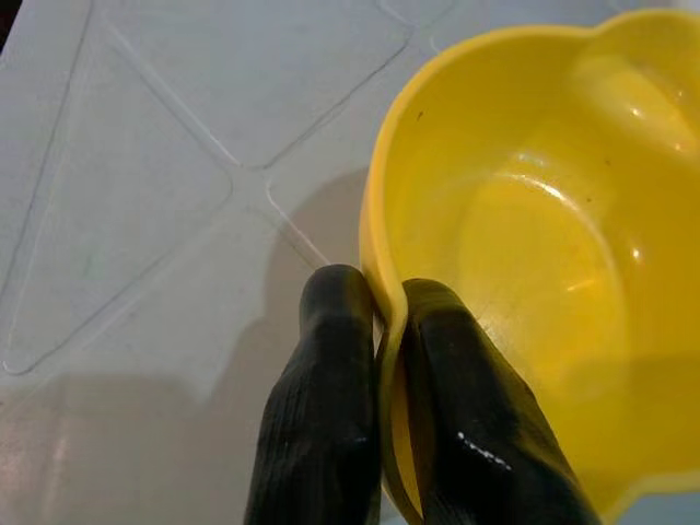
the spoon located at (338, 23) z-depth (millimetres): not in view
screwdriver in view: no
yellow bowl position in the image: (535, 240)
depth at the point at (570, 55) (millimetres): 127
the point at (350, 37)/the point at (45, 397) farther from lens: point at (350, 37)
